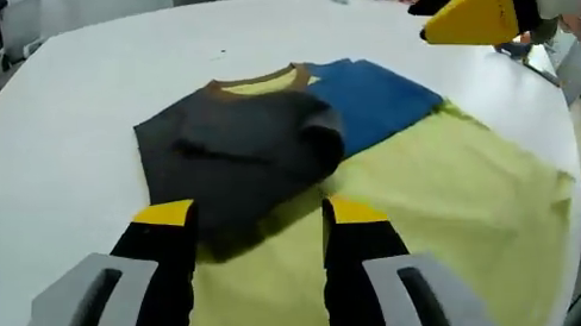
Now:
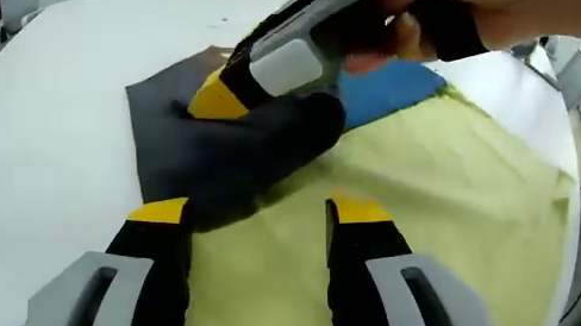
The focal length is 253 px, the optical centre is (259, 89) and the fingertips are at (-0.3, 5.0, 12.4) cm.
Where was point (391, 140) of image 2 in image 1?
[389, 163]
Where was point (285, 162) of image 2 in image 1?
[288, 184]
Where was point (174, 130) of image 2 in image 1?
[182, 160]
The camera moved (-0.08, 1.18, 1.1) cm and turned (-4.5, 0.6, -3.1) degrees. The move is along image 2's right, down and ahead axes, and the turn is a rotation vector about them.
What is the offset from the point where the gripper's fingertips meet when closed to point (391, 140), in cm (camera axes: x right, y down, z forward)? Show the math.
Same point in image 1: (389, 163)
Lens distortion: too large to triangulate
Depth by eye ≈ 17.7 cm
Right of the camera ≈ 10.4 cm
Down from the camera ≈ 4.0 cm
From the fingertips = (right, down, depth) − fingertips = (10.4, 4.0, 17.7) − (-0.3, 5.0, 12.4) = (10.7, -1.0, 5.3) cm
If I closed now, would that point be between the fingertips? no
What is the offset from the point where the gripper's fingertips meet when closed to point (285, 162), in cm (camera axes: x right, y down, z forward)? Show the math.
Same point in image 1: (288, 184)
Lens distortion: small
Corrected for the turn = (288, 184) rotated by (4.5, -0.6, 3.1) degrees = (280, 163)
Parallax in x = 280 − 285 = -5 px, too small to triangulate
Depth by eye ≈ 15.1 cm
Right of the camera ≈ 1.6 cm
Down from the camera ≈ 4.5 cm
From the fingertips = (right, down, depth) − fingertips = (1.6, 4.5, 15.1) − (-0.3, 5.0, 12.4) = (1.9, -0.5, 2.7) cm
If I closed now, would that point be between the fingertips? no
